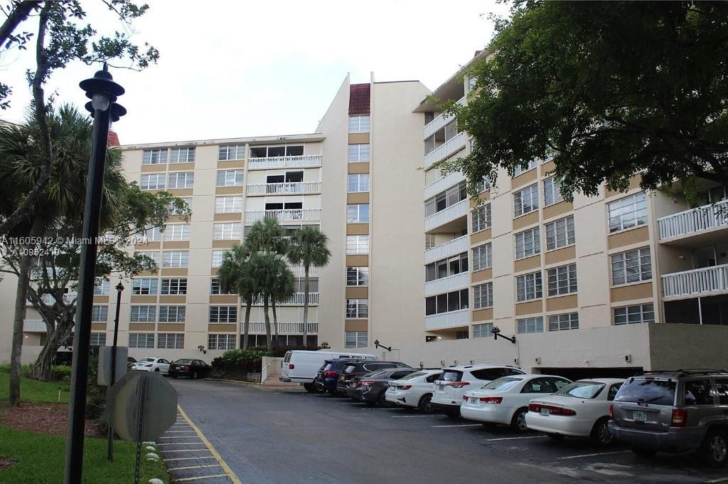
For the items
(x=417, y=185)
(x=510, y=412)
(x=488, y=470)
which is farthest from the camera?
(x=417, y=185)

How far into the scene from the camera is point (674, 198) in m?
24.0

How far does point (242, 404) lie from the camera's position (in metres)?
22.3

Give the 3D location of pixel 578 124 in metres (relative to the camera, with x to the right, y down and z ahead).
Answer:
(4.07, -2.24, 11.55)

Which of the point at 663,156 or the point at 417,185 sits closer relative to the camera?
the point at 663,156

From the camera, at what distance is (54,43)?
9.94m

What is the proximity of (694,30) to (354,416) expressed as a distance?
13.7m

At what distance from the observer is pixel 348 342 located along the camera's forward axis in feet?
154

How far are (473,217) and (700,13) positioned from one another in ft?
87.3

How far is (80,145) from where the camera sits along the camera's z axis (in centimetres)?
1695

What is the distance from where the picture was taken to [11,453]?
372 inches

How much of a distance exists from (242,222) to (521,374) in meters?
39.8

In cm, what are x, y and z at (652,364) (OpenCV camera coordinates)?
(869, 370, 1833)

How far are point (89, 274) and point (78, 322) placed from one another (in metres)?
0.56

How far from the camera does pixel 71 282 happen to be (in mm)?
51594

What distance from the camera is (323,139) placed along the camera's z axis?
5419 cm

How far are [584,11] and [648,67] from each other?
167cm

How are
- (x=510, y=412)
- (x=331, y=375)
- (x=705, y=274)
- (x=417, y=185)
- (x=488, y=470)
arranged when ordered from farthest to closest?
(x=417, y=185)
(x=331, y=375)
(x=705, y=274)
(x=510, y=412)
(x=488, y=470)

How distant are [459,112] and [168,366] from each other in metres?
41.2

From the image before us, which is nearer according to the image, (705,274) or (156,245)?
(705,274)

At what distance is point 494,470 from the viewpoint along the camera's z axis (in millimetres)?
10492

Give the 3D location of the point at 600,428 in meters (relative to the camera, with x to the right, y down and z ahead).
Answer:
(5.00, 3.93, 12.85)

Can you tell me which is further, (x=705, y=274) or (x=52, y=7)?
(x=705, y=274)
